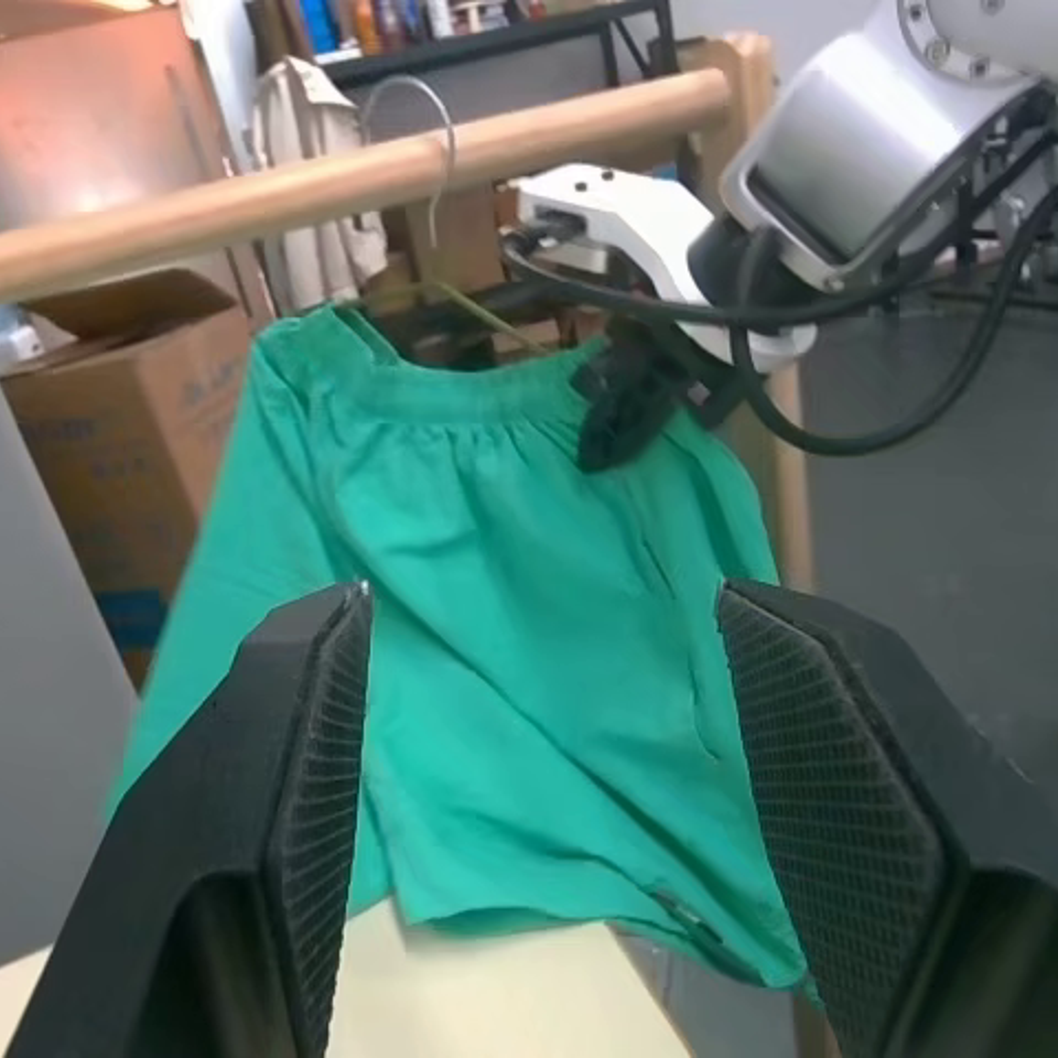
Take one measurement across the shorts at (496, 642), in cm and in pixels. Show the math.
Actual span: about 26.3 cm
Endpoints: (449, 932), (544, 358)
Span in the image = sqrt((544 - 449)^2 + (932 - 358)^2) = 582 px
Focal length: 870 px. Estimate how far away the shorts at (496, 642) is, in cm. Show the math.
Depth = focal length * actual span / span in the image = 870 * 26.3 / 582 = 39.3 cm
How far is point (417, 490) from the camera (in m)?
0.418
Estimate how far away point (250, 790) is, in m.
0.066
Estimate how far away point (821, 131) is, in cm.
28.0
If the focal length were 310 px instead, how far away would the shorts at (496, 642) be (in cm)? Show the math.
Depth = focal length * actual span / span in the image = 310 * 26.3 / 582 = 14.0 cm
